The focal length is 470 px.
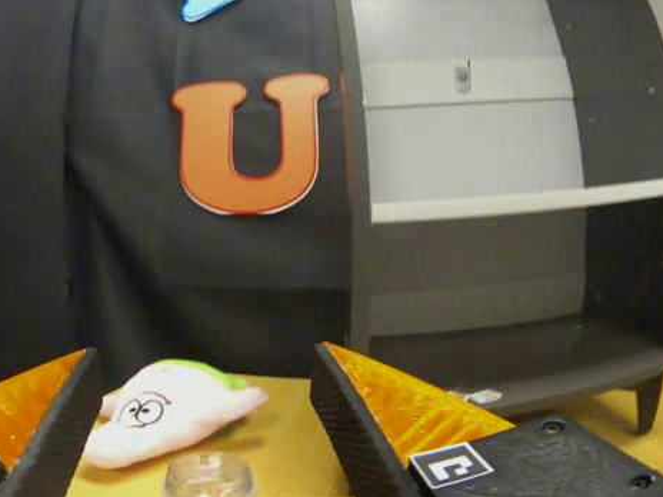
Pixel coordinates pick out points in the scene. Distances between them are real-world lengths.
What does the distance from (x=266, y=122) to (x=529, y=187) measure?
47.1 centimetres

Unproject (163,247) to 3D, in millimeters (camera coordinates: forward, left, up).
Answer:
(804, 306, -5)

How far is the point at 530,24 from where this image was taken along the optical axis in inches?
22.39

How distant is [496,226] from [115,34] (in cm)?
84.4

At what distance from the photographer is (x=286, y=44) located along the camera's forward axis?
79.3 centimetres

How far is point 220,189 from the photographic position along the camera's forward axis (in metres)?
0.79

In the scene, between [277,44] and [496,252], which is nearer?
[496,252]

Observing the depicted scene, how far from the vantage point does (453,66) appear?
578 mm

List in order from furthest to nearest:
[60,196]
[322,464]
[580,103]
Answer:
[60,196] → [580,103] → [322,464]

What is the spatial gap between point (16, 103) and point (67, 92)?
14.1 centimetres

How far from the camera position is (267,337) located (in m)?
0.79

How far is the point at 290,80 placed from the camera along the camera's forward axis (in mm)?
779

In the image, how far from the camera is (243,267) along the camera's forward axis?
0.79 meters

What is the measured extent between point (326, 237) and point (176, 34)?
22.44 inches

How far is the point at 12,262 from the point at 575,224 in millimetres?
911

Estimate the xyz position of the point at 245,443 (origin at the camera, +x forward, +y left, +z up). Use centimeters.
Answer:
(52.1, 8.9, -28.1)

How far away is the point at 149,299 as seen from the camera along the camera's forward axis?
83.1 centimetres

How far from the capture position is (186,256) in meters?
0.80

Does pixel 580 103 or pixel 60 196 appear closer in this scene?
pixel 580 103

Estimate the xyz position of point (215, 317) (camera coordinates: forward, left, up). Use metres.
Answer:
(0.799, 0.201, -0.146)

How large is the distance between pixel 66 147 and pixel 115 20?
1.119 ft

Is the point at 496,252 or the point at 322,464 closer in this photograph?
the point at 322,464

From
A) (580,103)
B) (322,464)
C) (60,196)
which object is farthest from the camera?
(60,196)
